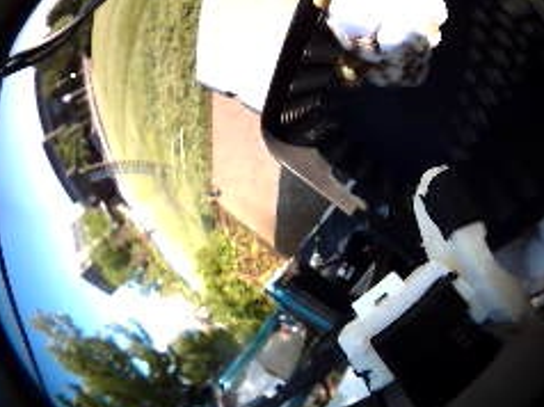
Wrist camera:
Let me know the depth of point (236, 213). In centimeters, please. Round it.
199 cm

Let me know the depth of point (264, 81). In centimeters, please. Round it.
28 cm

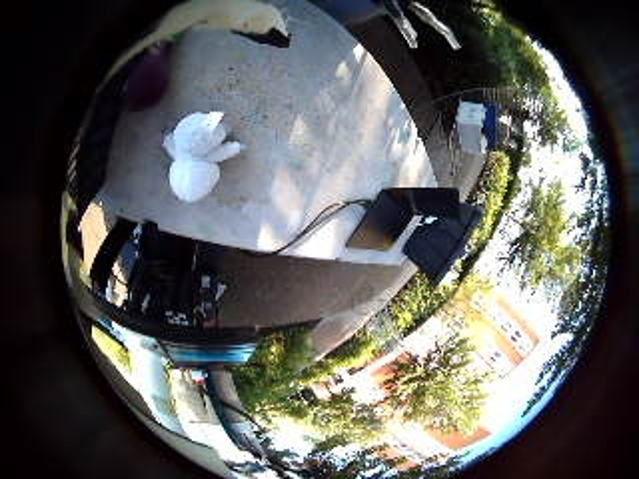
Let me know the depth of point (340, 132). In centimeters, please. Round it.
32 cm

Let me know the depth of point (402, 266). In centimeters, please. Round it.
274 cm

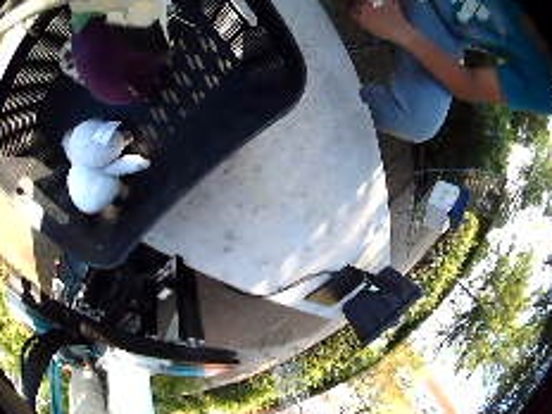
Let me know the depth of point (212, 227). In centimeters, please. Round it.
37 cm

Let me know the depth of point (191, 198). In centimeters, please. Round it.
31 cm

